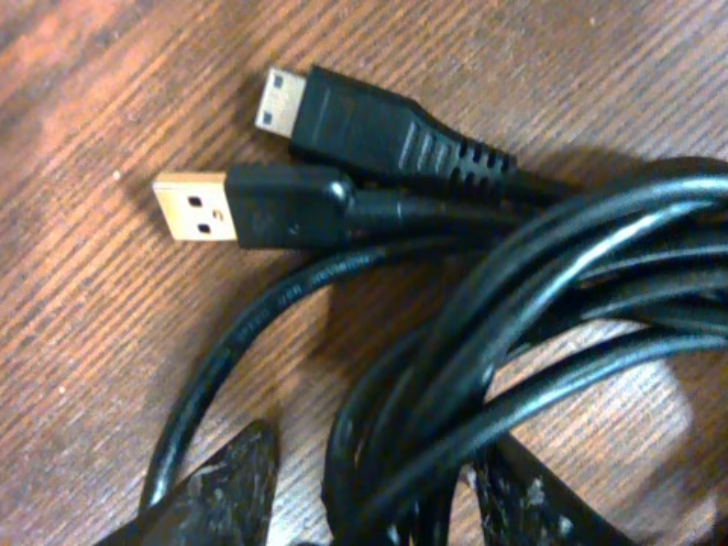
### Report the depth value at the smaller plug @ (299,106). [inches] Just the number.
3.4

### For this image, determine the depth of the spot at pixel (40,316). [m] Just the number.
0.100

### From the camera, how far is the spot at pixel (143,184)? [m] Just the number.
0.096

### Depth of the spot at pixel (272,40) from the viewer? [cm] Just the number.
9.2

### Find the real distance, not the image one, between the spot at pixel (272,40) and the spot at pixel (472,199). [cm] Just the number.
4.8

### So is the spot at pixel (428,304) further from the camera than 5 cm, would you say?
yes

